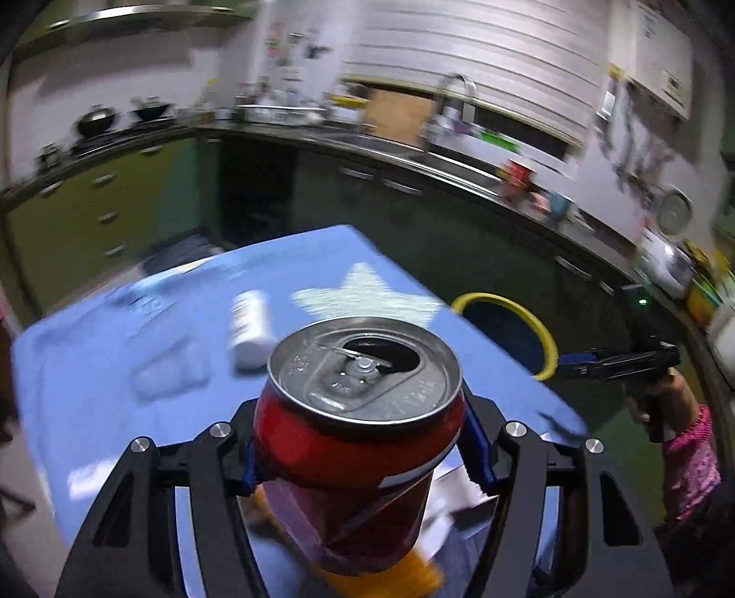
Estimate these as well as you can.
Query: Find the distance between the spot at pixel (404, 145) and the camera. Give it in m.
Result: approximately 1.301 meters
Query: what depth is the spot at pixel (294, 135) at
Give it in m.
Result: approximately 1.115 meters
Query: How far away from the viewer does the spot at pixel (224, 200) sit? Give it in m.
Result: approximately 1.485 meters
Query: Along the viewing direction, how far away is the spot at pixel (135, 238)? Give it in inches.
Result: approximately 51.6 inches
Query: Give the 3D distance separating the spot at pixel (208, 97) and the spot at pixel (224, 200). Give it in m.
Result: approximately 1.135 meters
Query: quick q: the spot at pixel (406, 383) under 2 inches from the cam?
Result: no
